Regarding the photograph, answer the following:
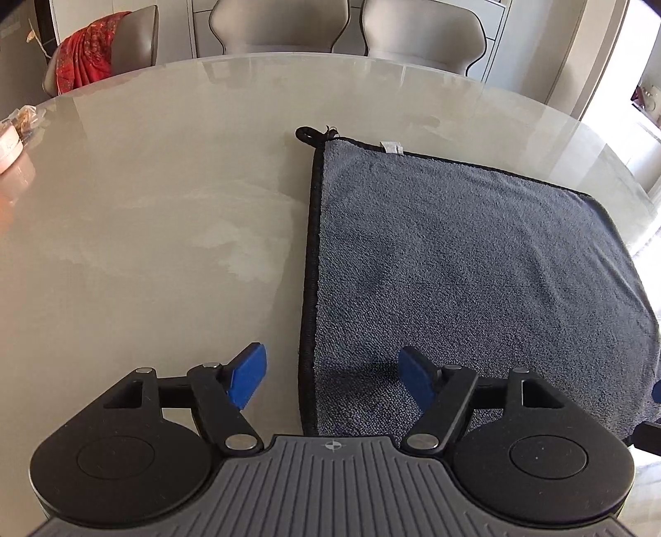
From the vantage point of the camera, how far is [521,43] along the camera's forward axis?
35.48 inches

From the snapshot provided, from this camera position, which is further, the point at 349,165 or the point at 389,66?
the point at 389,66

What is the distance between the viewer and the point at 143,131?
1.049 feet

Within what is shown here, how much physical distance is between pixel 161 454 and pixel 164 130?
392mm

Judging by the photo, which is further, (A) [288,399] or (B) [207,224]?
(B) [207,224]

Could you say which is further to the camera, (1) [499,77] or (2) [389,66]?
(1) [499,77]

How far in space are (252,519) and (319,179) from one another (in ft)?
0.822

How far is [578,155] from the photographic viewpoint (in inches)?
16.55

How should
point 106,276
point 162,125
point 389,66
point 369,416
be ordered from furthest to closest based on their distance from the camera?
point 389,66
point 162,125
point 106,276
point 369,416

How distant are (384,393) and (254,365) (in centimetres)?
7.7

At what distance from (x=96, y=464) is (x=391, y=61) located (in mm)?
689

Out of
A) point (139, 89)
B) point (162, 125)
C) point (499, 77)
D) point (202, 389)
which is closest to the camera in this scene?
point (202, 389)

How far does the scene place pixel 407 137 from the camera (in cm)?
33.9

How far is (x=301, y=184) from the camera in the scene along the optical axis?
10.86 inches

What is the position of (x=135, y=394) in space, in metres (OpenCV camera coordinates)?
(-0.061, 0.036, 0.077)

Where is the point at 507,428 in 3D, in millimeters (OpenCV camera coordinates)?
(42, 37, 60)

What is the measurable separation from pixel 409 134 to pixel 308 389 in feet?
1.040

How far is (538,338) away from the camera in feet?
0.612

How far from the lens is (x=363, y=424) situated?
0.494 ft

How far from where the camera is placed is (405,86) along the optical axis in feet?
1.431

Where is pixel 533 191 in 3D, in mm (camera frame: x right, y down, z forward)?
(224, -97, 286)

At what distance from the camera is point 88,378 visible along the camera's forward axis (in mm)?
161

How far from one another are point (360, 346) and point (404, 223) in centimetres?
11.2
